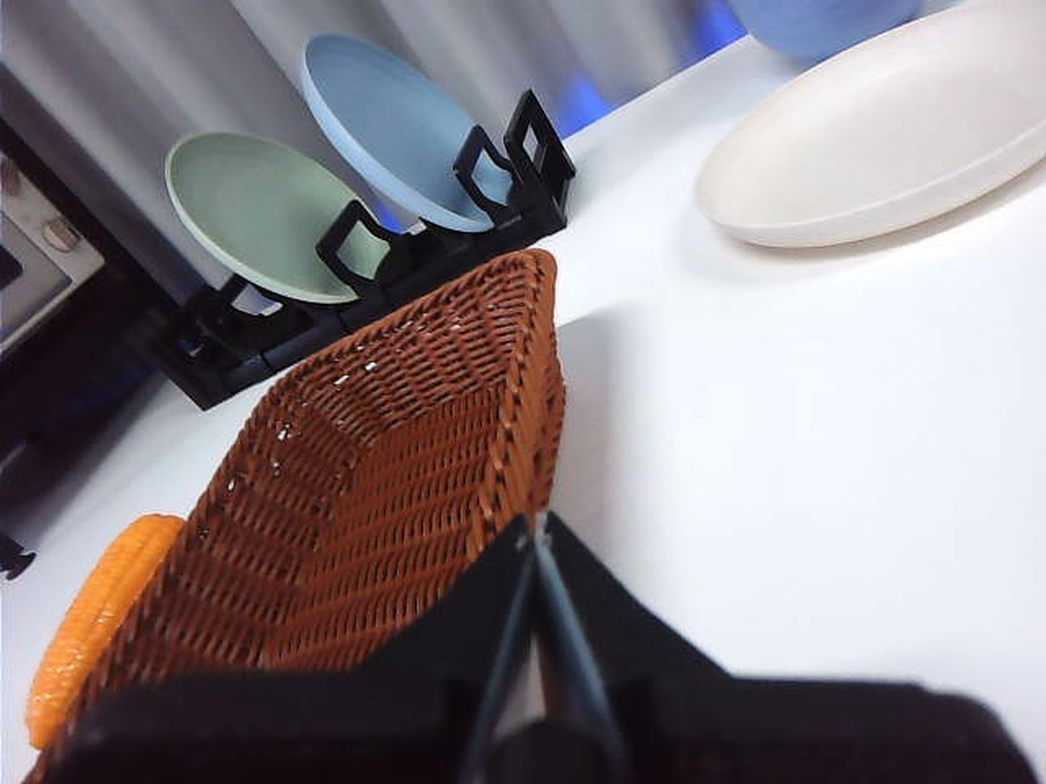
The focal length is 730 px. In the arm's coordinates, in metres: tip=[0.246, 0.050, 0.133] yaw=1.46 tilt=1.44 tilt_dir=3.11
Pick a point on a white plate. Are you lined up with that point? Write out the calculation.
White plate: at (883, 133)
Spot straight below the gripper: below the picture
Gap right in the picture ~ 0.172 m
Gap up in the picture ~ 0.322 m
Picture right, in the arm's axes = (cos(yaw), sin(yaw)) = (cos(1.46), sin(1.46)) = (0.111, 0.994)
Picture up, in the arm's axes = (-sin(yaw), cos(yaw)) = (-0.994, 0.111)
Move = gap right * picture right + gap up * picture up = 0.172 * (0.111, 0.994) + 0.322 * (-0.994, 0.111) = (-0.301, 0.207) m
Target = tip + move = (0.246, 0.050) + (-0.301, 0.207) = (-0.055, 0.257) m
Distance to move = sqrt((-0.301)**2 + 0.207**2) = 0.365 m
Lined up (within 0.02 m)? 0.365 >= 0.02, so no
